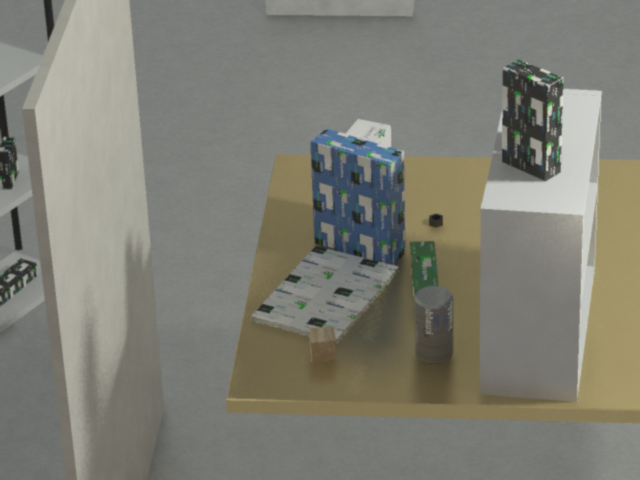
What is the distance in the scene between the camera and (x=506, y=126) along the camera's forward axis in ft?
12.373

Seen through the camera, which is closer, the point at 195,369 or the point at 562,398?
the point at 562,398

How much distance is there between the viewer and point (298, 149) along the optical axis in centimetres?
584.7

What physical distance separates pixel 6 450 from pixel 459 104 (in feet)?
5.683

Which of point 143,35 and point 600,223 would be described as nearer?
point 600,223

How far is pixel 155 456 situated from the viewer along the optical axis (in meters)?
4.816

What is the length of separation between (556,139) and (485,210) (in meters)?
0.168

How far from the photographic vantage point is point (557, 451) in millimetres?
4785

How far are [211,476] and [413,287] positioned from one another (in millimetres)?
838

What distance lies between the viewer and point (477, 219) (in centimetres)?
435.5

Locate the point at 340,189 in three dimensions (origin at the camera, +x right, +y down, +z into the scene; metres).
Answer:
(0.037, -0.091, 4.201)

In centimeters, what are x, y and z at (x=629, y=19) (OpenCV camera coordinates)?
(84.8, -60.4, 637.6)

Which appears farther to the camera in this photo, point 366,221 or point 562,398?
point 366,221

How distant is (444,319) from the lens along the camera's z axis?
3923 mm

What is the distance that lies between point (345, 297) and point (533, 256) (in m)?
0.507

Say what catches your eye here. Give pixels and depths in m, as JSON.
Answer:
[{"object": "can", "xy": [433, 324], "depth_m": 3.923}, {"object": "box", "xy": [532, 119], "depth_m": 3.721}]

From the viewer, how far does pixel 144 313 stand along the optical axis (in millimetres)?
4683

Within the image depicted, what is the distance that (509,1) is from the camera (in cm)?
649.1
